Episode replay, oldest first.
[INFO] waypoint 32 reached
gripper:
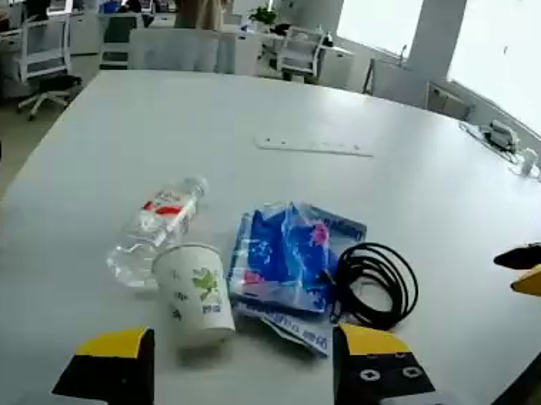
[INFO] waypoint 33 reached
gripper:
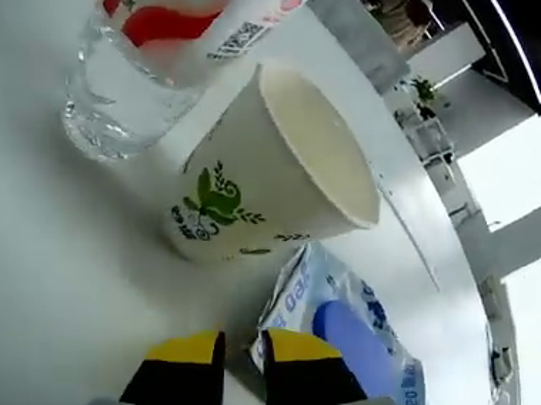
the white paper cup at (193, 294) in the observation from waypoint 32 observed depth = 23.1 cm.
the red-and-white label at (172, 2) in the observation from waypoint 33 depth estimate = 6.5 cm.
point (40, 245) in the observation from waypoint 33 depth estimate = 8.8 cm.
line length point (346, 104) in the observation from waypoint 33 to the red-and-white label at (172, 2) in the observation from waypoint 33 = 46.5 cm.
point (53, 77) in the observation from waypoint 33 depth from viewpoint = 11.6 cm.
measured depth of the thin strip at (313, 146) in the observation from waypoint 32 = 65.4 cm.
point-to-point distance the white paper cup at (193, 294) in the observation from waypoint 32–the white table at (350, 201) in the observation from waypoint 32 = 34.5 cm.
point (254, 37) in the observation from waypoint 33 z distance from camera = 8.5 cm.
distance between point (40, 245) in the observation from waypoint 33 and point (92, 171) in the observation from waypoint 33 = 4.3 cm.
